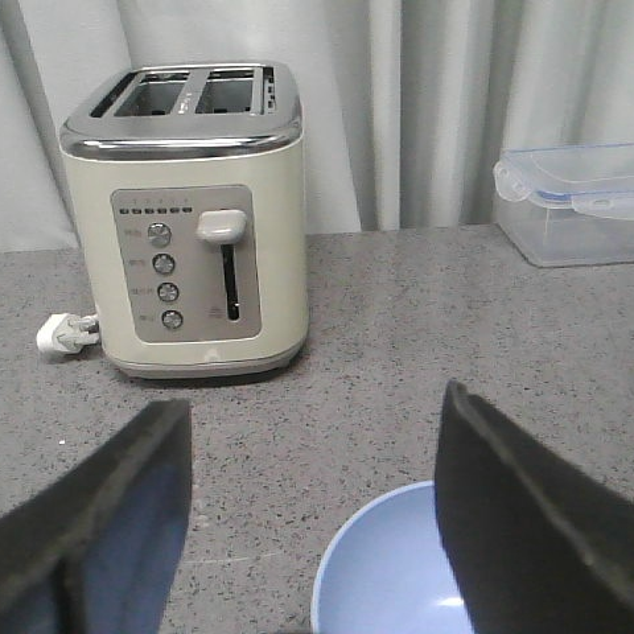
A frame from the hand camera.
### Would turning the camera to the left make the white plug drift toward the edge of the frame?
no

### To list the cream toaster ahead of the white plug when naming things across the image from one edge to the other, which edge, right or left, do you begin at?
right

